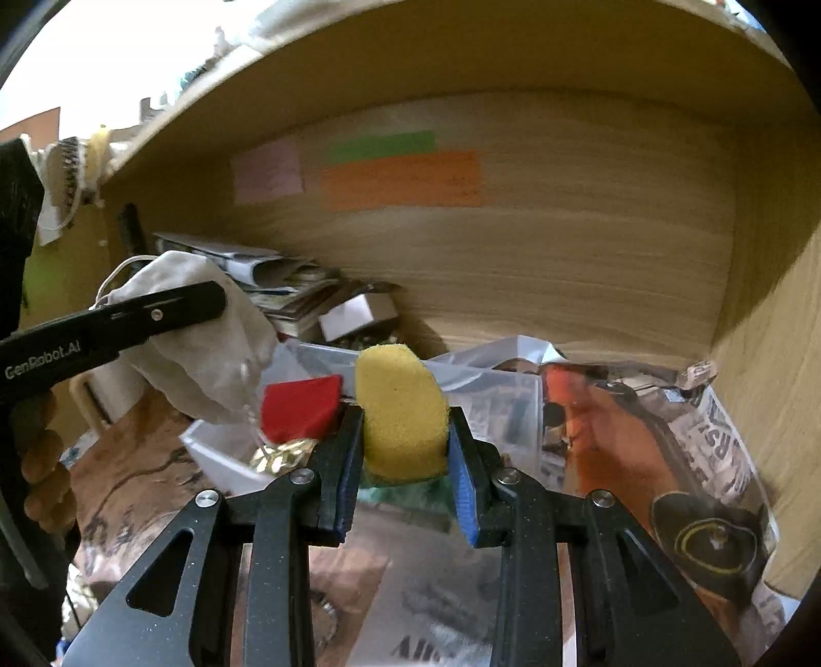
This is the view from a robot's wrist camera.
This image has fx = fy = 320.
In terms of depth, which comes first from the camera: the yellow sponge or the small white box near (369, 309)? The yellow sponge
Need to know how long the small white box near (369, 309) is before moving on. ~9.5 cm
How far is the white cloth from where the picture was taken? ~12.0 cm
